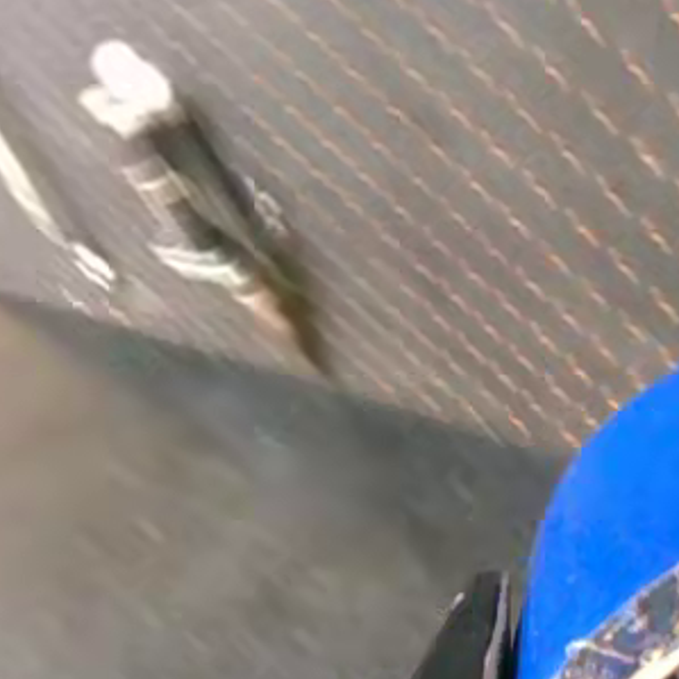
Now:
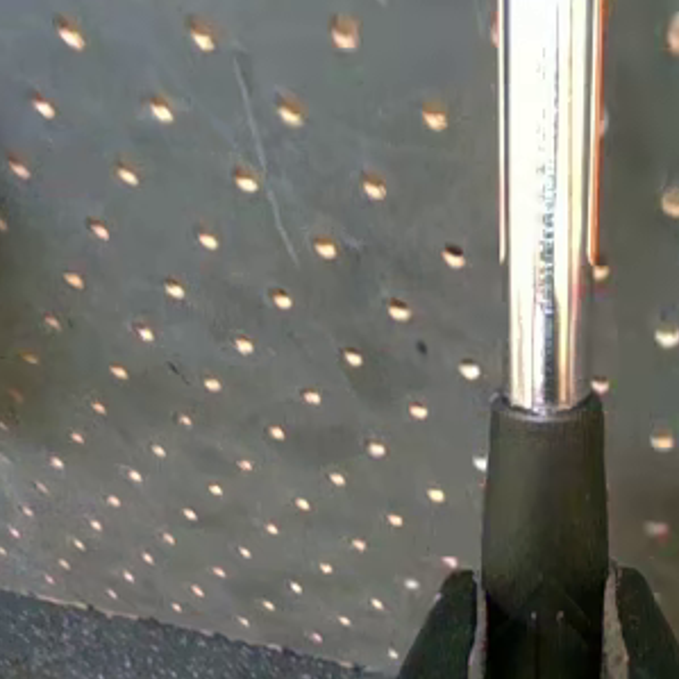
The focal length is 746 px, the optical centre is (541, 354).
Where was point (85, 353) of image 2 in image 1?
out of view
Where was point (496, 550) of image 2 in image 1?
moved
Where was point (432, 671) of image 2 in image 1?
on the gripper
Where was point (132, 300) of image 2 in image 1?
out of view
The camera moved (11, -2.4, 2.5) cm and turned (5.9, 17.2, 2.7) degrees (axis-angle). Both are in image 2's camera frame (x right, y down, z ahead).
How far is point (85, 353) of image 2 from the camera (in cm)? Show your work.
In image 1: out of view, so can't triangulate
Depth: about 18.9 cm
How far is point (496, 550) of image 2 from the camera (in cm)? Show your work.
In image 1: it moved, so can't triangulate
Depth: about 9.0 cm
